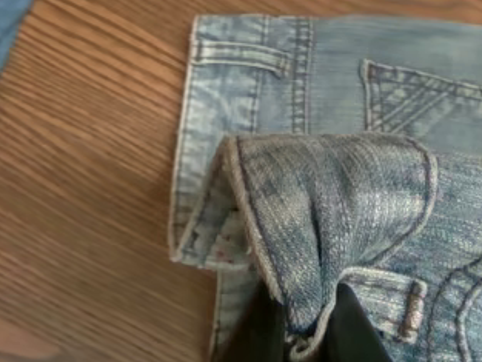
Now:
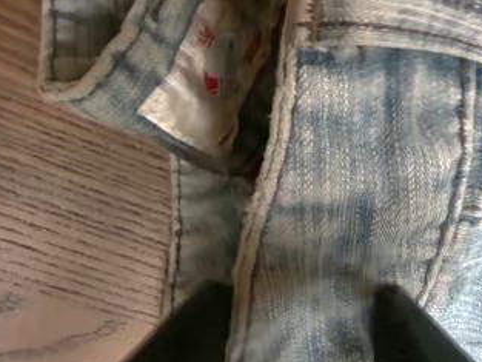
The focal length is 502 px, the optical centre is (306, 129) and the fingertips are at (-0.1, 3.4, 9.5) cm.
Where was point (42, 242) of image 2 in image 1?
[159, 351]
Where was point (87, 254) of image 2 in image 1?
[182, 361]
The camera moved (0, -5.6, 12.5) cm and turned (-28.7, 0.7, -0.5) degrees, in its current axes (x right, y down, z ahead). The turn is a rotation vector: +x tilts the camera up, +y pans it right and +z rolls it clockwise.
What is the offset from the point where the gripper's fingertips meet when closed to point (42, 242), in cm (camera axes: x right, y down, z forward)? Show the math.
Same point in image 1: (159, 351)
Lens distortion: small
With the camera's turn undone = (159, 351) rotated by (28.7, -0.7, 0.5) degrees = (164, 86)
Parallax in y = 86 − 242 = -156 px
Pixels from centre = 86 − 129 = -43 px
Depth = (focal length × move down − pixels from centre × move ahead) / parallax = (502 × (-5.6) − (-43) × 12.5) / (-156) = (-2811.2 − (-537.5)) / (-156) = -2273.7 / (-156) = 14.6 cm
Right of the camera = (x − centre x) × depth / focal length = (42 − 306) × 14.6 / 502 = -7.7 cm
Down from the camera = (y − centre y) × depth / focal length = (242 − 129) × 14.6 / 502 = 3.3 cm
Offset = (right, down, depth) − fingertips = (-7.7, 3.3, 14.6) − (-0.1, 3.4, 9.5) = (-7.6, -0.1, 5.1) cm
Would closing now pinch that exact spot? no
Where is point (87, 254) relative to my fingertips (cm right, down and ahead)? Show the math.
Same point in image 1: (182, 361)
Lens distortion: small
With the camera's turn undone = (182, 361) rotated by (28.7, -0.7, 0.5) degrees = (186, 94)
Parallax in y = 94 − 254 = -160 px
Pixels from centre = 94 − 129 = -35 px
Depth = (focal length × move down − pixels from centre × move ahead) / parallax = (502 × (-5.6) − (-35) × 12.5) / (-160) = (-2811.2 − (-437.5)) / (-160) = -2373.7 / (-160) = 14.8 cm
Right of the camera = (x − centre x) × depth / focal length = (87 − 306) × 14.8 / 502 = -6.5 cm
Down from the camera = (y − centre y) × depth / focal length = (254 − 129) × 14.8 / 502 = 3.7 cm
Offset = (right, down, depth) − fingertips = (-6.5, 3.7, 14.8) − (-0.1, 3.4, 9.5) = (-6.4, 0.3, 5.3) cm
Would closing now pinch that exact spot? no
